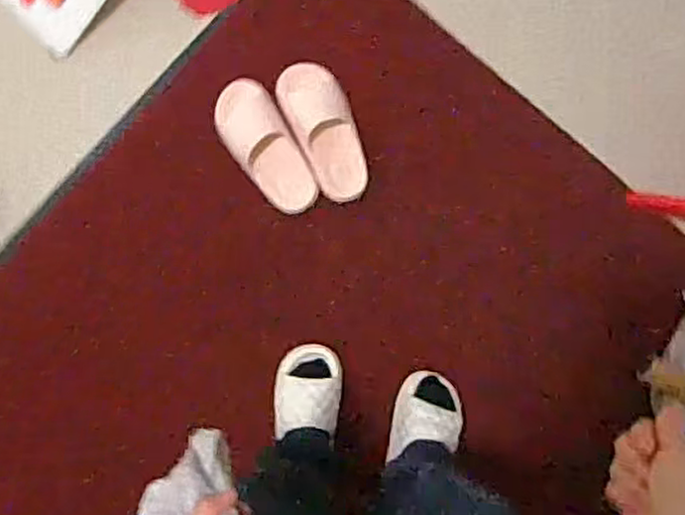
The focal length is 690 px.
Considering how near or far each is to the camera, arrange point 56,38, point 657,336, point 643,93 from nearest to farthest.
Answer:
point 56,38
point 657,336
point 643,93

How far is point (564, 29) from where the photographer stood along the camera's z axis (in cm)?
142.5

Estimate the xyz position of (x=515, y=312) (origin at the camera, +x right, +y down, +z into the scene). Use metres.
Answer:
(0.299, 0.087, 1.280)

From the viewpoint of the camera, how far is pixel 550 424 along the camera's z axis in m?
1.252

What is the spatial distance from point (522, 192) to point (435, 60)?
28.4 cm

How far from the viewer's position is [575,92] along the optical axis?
57.77 inches

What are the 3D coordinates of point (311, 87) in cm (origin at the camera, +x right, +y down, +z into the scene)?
(-5.4, -29.0, 113.9)

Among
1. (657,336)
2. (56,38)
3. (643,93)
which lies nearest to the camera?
(56,38)

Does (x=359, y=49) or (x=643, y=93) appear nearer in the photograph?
(x=359, y=49)

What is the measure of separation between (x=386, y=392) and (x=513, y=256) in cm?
33.0

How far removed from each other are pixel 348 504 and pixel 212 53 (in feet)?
2.593

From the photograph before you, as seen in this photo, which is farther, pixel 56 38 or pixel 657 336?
pixel 657 336

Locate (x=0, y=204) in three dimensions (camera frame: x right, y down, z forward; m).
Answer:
(-0.605, -0.091, 1.156)

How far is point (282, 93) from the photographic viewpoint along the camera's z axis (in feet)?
3.792

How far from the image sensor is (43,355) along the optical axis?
1.208 metres

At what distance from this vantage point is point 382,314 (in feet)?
4.035

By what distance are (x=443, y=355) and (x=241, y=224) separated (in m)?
0.415

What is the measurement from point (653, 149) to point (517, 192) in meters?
0.349

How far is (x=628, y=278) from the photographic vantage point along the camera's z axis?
1.256 meters

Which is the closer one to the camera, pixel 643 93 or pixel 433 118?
pixel 433 118

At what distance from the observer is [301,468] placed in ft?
3.885

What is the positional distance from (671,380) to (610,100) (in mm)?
591

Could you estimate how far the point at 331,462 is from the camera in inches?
46.77
